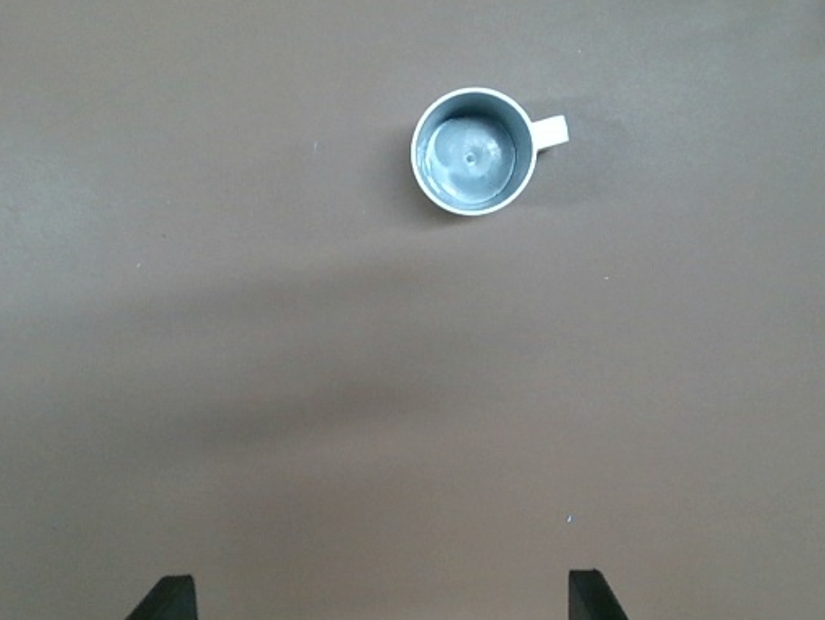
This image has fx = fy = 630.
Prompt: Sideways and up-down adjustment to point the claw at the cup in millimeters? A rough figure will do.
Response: Pointing the fingers straight at the cup calls for a shift of 52 millimetres right and 185 millimetres up.

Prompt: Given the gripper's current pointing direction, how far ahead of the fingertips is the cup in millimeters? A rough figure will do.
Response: Along the gripper's pointing direction, the cup lies ahead of the fingertips by 351 millimetres.

